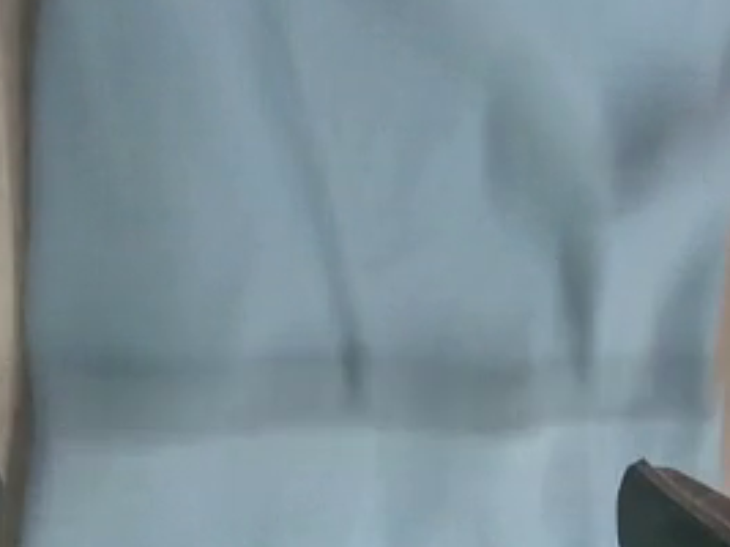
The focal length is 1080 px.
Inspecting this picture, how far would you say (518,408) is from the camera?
343 millimetres

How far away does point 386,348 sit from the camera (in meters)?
0.309

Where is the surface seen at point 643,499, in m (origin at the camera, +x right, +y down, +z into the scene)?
(0.036, 0.029, 0.138)

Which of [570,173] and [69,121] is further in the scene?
[570,173]

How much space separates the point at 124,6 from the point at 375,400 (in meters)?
0.128

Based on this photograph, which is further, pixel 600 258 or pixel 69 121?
pixel 600 258

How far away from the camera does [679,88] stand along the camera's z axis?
1.233ft

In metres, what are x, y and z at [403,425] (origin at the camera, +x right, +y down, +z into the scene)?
(0.011, 0.045, 0.315)

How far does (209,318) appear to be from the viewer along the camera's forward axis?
0.895 ft

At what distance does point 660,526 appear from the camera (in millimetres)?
131

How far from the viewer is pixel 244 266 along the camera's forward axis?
27.8 centimetres

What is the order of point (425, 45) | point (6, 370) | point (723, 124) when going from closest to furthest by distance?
point (6, 370)
point (425, 45)
point (723, 124)

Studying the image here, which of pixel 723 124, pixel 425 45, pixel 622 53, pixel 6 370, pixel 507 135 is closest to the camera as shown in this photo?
pixel 6 370

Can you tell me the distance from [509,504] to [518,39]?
14.5 cm

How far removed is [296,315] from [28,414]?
0.077 meters

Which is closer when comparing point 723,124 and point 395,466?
point 395,466

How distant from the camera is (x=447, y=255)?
1.047 feet

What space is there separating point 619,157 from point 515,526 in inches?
4.97

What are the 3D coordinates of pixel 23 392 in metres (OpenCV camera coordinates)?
(-0.079, 0.028, 0.245)

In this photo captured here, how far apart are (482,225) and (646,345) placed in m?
0.091

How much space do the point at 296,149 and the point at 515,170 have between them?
0.263 ft

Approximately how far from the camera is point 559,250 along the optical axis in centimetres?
34.8

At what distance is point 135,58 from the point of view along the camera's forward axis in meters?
0.256
